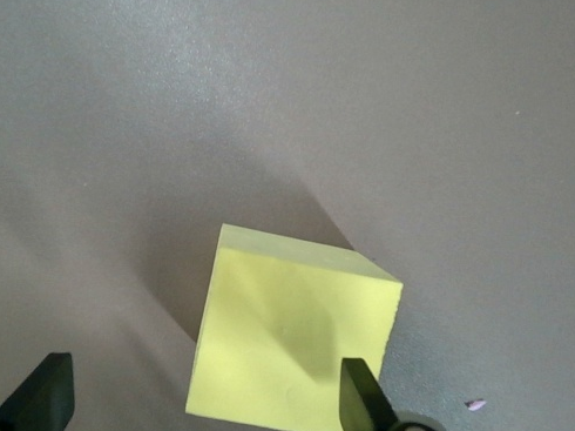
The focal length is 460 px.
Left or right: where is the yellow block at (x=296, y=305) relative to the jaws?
Right

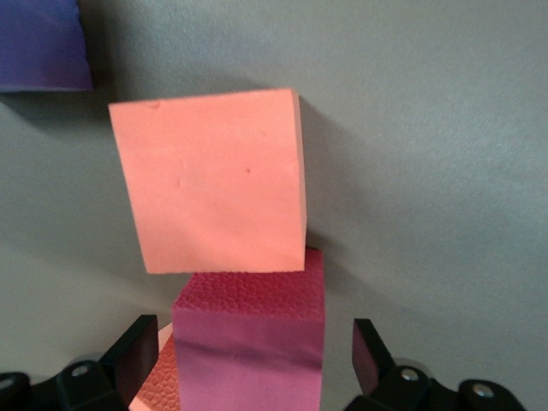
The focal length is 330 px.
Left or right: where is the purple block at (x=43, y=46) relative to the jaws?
Left

